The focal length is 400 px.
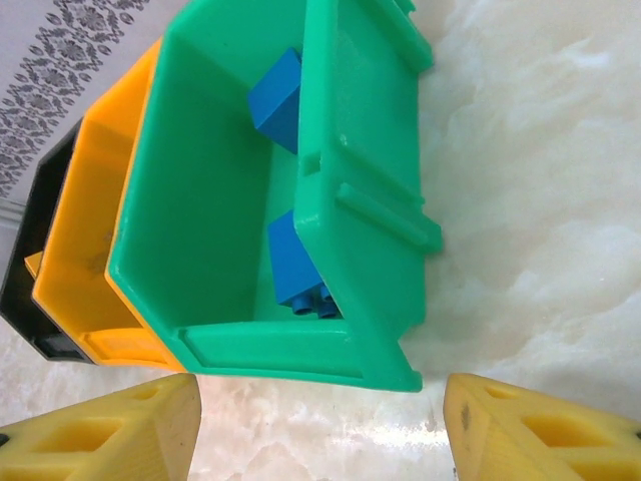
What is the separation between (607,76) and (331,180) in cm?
11.0

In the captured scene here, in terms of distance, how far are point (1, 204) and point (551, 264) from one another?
3.099 feet

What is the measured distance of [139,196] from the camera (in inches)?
6.96

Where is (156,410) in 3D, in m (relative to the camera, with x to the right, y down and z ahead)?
(-0.030, 0.030, 0.072)

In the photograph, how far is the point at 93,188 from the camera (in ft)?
0.916

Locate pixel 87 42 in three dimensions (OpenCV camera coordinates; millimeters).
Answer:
(-284, -246, 474)

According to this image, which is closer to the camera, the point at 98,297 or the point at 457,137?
the point at 457,137

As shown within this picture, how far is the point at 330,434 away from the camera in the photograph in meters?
0.170

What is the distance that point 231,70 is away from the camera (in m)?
0.228

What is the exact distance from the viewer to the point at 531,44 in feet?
0.509

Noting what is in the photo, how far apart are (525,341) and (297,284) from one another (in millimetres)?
83

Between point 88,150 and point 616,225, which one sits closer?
point 616,225

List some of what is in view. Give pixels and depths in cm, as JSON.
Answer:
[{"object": "green open-top plastic bin", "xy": [371, 200], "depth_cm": 11.1}]

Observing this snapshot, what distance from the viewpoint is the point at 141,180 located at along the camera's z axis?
179 mm

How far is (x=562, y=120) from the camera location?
0.459 ft

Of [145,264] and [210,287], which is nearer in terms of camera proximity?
[145,264]

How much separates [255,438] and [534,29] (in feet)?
0.732

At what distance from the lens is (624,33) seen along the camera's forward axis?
134 mm
